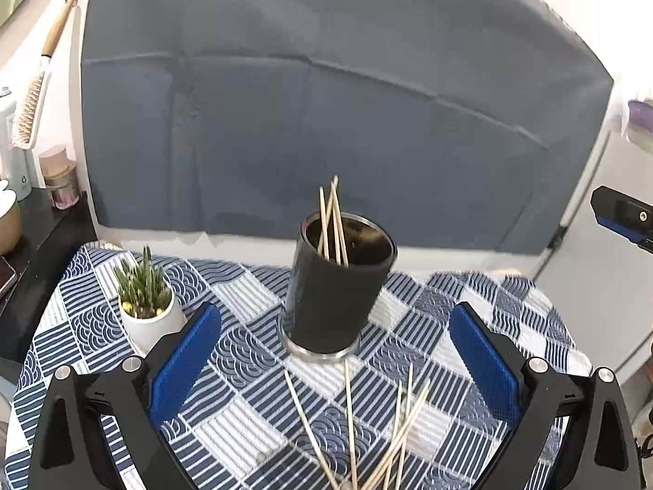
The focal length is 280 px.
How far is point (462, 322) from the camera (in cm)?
9.8
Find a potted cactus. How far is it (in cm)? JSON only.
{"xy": [151, 312], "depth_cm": 25.0}
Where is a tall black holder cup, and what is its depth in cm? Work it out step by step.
Location: (330, 298)
Opposite edges: (290, 277), (376, 297)
Span in the image = √((376 - 290)² + (297 - 277)²) = 88 px
True span ≈ 9.4 cm
Depth = focal length · true span / span in the image = 280 · 9.4 / 88 = 29.9 cm
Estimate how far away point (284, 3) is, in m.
0.294
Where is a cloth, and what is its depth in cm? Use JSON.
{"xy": [238, 436], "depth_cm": 22.6}
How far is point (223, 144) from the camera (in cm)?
39.3
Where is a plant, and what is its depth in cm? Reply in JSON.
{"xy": [143, 290], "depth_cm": 24.5}
